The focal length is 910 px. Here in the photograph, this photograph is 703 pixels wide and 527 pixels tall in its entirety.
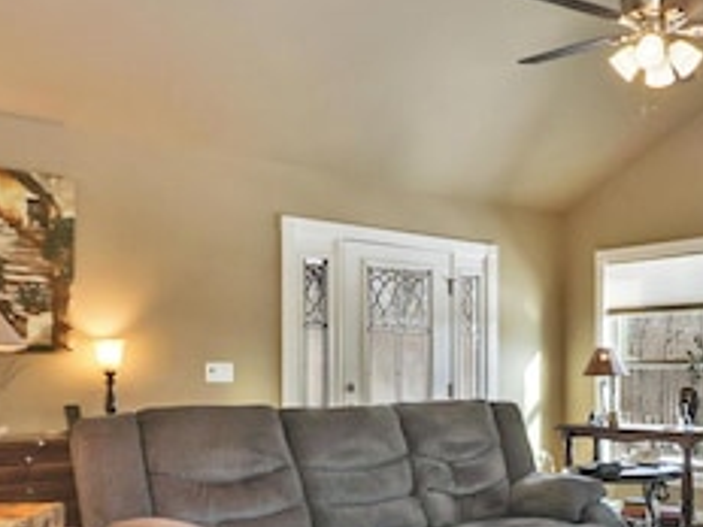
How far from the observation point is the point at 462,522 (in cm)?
426

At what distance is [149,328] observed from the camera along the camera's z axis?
5.74 m

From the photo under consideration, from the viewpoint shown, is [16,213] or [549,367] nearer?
[16,213]

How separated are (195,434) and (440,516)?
45.1 inches

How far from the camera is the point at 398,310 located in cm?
661

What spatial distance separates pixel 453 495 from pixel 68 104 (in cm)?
289

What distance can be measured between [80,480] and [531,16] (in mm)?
3417

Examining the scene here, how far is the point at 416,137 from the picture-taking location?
621cm

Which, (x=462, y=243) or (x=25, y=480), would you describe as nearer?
(x=25, y=480)

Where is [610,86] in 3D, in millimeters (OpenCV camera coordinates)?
(1769, -1215, 6169)

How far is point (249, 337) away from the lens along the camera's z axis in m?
6.06

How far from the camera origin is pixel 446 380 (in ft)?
22.2

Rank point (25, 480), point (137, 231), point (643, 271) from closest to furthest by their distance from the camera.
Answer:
point (25, 480) < point (137, 231) < point (643, 271)

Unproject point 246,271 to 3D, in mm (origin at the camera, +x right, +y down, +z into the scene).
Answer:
(-594, 75, 6090)

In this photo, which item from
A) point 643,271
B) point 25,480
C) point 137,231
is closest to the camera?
point 25,480

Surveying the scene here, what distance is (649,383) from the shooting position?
674 cm

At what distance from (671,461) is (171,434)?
4080 mm

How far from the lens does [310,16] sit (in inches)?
201

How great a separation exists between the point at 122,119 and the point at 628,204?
3649 millimetres

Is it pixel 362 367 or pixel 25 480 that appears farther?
pixel 362 367

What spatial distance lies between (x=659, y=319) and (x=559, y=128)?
1655 millimetres

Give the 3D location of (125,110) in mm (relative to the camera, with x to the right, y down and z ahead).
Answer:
(-1132, -784, 5574)

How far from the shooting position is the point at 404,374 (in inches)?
259
